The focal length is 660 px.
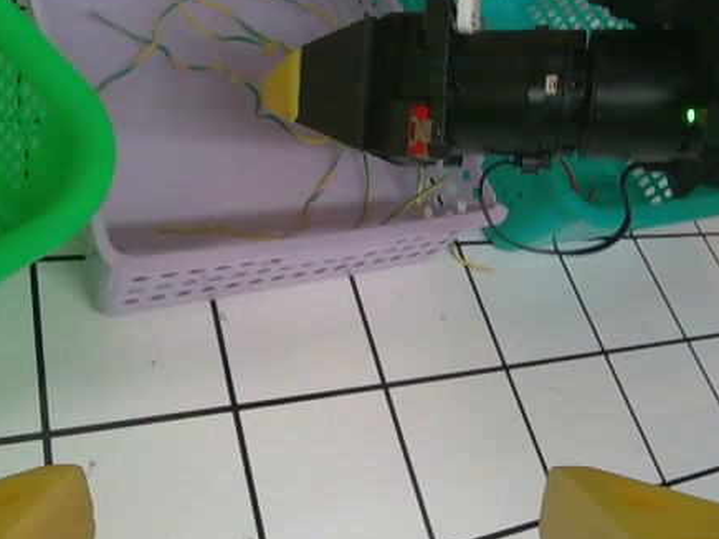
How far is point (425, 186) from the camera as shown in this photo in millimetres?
475

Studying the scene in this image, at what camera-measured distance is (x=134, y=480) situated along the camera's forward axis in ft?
1.059

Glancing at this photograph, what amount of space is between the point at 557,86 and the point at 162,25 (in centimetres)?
32.6

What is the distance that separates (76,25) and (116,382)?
262 mm

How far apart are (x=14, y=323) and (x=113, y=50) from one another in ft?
0.707

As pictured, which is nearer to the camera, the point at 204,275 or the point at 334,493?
the point at 204,275

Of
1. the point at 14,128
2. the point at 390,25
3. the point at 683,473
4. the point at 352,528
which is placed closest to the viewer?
the point at 390,25

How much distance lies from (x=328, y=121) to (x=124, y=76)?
0.212 meters

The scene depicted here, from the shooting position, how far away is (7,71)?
0.312m

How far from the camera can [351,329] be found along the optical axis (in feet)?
1.392

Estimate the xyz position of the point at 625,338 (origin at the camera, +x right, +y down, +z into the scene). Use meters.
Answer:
(0.210, 0.054, 0.536)

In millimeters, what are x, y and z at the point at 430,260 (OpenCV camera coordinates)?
(51, -7, 484)

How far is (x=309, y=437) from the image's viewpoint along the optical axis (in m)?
0.377

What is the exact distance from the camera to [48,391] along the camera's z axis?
1.064ft

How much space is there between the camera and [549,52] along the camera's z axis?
27.4cm

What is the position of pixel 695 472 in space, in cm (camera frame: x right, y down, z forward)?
(24.4, 14.8, 49.8)

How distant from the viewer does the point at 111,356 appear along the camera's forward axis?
34.7 cm

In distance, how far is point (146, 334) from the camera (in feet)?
1.187

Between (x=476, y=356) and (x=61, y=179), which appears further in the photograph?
(x=476, y=356)

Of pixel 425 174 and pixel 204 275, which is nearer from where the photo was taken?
pixel 204 275

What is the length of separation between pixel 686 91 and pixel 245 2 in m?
0.380

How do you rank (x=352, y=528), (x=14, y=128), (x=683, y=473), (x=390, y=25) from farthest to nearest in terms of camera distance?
(x=683, y=473) > (x=352, y=528) > (x=14, y=128) > (x=390, y=25)

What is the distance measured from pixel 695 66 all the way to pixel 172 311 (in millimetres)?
284
